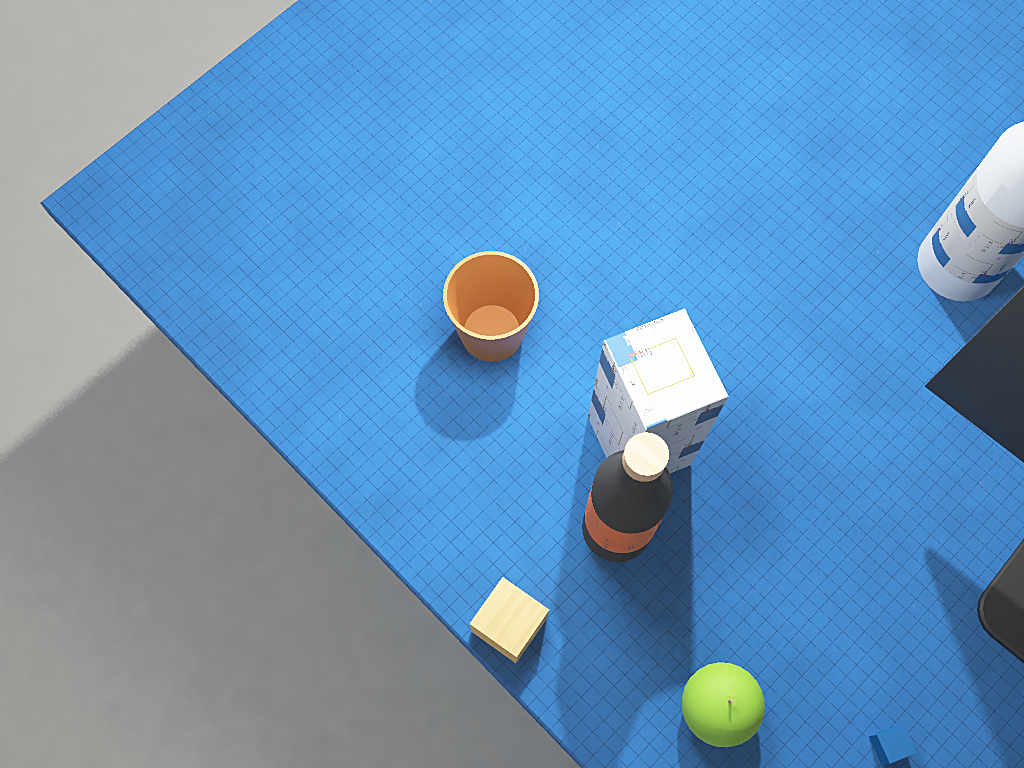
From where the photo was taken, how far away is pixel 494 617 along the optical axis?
97.6 cm

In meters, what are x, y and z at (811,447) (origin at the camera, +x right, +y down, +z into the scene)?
(0.262, 0.055, 1.070)

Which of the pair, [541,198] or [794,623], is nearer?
[794,623]

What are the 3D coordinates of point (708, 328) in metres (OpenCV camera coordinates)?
(0.177, -0.050, 1.106)

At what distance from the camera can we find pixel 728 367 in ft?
3.590

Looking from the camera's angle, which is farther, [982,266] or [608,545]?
[982,266]

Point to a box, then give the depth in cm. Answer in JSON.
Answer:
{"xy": [656, 389], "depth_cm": 88.8}

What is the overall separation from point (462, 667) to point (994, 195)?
3.289ft

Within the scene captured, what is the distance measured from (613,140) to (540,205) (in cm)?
9.9

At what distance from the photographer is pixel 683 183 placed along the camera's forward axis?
3.786 ft

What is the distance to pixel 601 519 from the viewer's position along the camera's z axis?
929 millimetres

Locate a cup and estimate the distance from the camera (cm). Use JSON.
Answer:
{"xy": [491, 303], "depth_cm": 110.5}

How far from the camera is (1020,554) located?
1030 millimetres

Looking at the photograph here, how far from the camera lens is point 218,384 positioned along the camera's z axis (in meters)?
1.086

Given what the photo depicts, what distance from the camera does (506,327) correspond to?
1101 mm

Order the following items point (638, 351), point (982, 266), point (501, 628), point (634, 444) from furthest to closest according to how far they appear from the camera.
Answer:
point (982, 266)
point (501, 628)
point (638, 351)
point (634, 444)

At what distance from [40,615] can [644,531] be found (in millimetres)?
1102

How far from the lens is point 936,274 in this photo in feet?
3.607

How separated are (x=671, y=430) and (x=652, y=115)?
1.297ft
